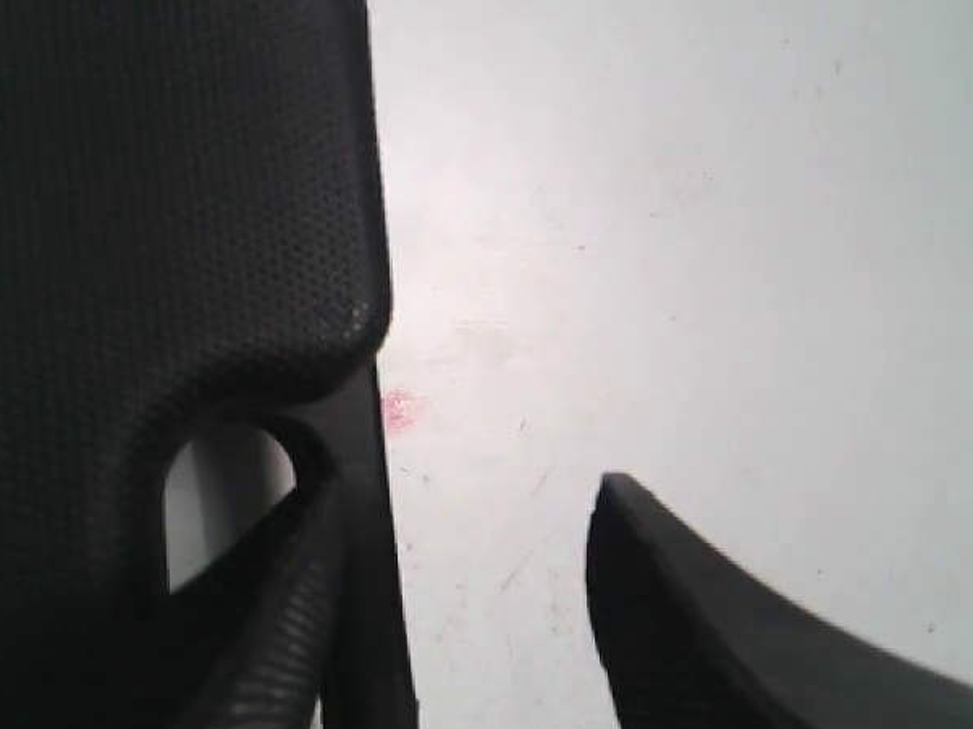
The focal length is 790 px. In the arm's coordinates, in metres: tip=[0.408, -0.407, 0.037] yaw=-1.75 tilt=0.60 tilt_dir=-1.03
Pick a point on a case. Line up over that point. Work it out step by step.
Case: at (146, 209)
Where the gripper would land: (409, 532)
Offset right in the picture ≈ -0.046 m
Offset up in the picture ≈ 0.051 m
Picture right, in the arm's axes = (cos(yaw), sin(yaw)) = (cos(-1.75), sin(-1.75)) = (-0.178, -0.984)
Picture up, in the arm's axes = (-sin(yaw), cos(yaw)) = (0.984, -0.178)
Move = offset right * picture right + offset up * picture up = -0.046 * (-0.178, -0.984) + 0.051 * (0.984, -0.178) = (0.058, 0.036) m
Goal = tip + move = (0.408, -0.407) + (0.058, 0.036) = (0.466, -0.371) m
Distance to move = sqrt(0.058^2 + 0.036^2) = 0.068 m
Lined up to begin with (within 0.02 m)? 0.068 >= 0.02, so no
